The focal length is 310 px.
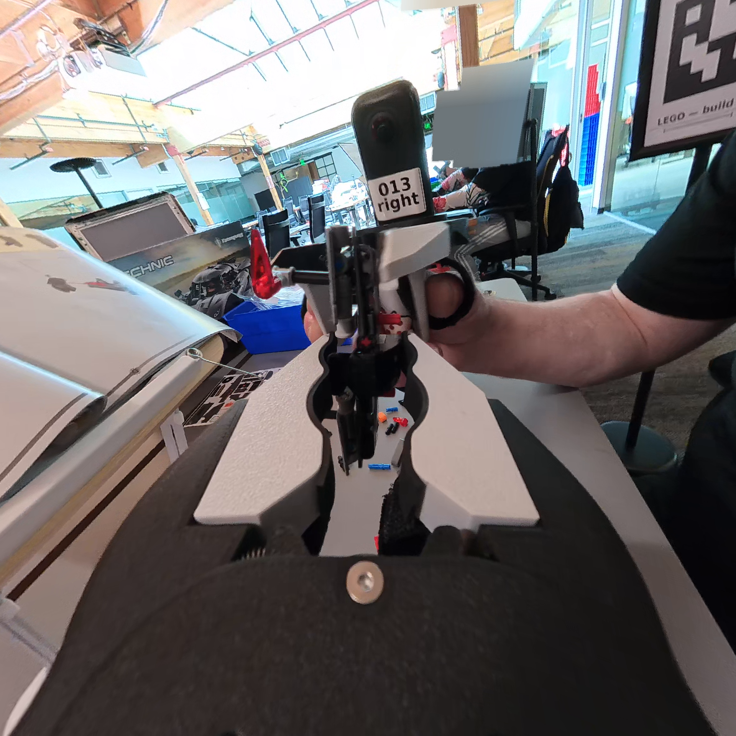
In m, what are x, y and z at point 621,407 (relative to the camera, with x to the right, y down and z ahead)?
(1.024, 0.160, 1.247)

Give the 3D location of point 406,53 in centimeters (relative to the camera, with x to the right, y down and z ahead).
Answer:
(59.1, -486.6, 478.3)

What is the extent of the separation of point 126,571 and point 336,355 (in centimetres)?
8.3

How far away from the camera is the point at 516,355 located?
31.1cm

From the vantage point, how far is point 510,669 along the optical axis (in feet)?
0.13

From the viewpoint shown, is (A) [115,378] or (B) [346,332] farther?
(A) [115,378]

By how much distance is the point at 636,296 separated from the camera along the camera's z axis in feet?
1.05

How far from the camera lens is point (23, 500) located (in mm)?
146

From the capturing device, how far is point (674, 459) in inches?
38.76

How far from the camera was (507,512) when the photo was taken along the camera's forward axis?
0.207ft

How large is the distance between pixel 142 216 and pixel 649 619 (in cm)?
106.6

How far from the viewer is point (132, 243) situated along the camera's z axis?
0.79 m

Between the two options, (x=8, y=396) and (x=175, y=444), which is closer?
(x=8, y=396)

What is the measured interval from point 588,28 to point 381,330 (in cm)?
556.6

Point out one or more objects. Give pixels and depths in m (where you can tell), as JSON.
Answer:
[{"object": "table", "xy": [541, 429]}, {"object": "blue bin", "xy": [271, 322], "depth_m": 0.622}, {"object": "blue pin", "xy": [378, 467], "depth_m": 0.332}, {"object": "sticker sheet", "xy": [231, 394]}]

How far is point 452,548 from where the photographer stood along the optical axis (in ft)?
0.19

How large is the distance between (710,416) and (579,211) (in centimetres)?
232.4

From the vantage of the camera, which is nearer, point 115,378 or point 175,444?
point 115,378
